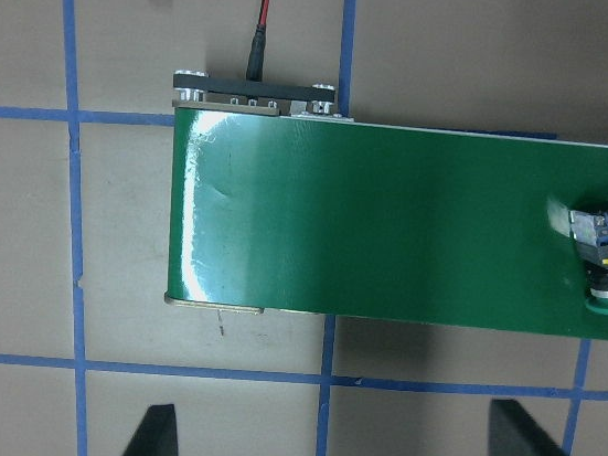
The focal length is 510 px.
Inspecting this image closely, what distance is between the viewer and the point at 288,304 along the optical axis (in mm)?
406

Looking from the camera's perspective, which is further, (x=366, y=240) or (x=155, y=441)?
(x=366, y=240)

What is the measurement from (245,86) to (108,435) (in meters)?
0.372

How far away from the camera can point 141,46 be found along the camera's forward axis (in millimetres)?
438

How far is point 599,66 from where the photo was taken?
0.440 meters

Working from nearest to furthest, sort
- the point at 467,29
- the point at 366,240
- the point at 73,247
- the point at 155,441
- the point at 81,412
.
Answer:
the point at 155,441 < the point at 366,240 < the point at 467,29 < the point at 73,247 < the point at 81,412

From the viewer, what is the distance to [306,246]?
1.306 feet

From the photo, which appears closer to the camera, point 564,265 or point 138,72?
point 564,265

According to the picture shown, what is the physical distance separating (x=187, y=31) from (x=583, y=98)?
0.344 m

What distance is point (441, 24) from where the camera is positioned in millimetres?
434

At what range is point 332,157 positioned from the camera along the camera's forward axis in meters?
0.386

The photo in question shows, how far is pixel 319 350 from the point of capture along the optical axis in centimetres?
49.1

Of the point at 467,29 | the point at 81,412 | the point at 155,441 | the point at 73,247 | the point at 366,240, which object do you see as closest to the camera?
the point at 155,441

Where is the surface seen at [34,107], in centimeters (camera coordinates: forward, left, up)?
(44.9, 24.0, 10.7)

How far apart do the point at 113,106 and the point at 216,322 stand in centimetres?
21.9

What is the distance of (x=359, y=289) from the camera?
40.4 cm

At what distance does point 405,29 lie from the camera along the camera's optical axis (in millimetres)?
435

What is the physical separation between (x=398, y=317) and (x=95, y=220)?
286 mm

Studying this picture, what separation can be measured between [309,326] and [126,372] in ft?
0.612

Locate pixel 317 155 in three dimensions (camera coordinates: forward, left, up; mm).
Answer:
(386, -10, 55)

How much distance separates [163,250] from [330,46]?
235 mm

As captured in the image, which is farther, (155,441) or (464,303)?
(464,303)

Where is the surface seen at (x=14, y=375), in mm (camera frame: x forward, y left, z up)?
(499, 287, -147)
